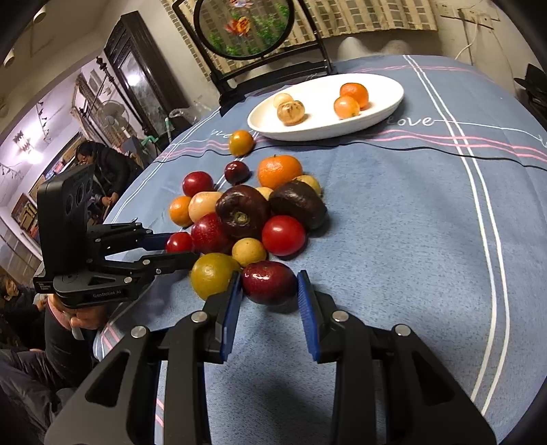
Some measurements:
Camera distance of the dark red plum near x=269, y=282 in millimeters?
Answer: 106
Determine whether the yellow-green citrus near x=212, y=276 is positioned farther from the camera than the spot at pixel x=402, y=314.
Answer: yes
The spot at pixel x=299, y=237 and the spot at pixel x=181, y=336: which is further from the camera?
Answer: spot at pixel x=299, y=237
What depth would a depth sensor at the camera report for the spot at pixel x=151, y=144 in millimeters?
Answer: 1770
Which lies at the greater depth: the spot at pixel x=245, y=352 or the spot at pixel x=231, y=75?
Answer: spot at pixel x=231, y=75
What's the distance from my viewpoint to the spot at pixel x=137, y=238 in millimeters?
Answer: 194
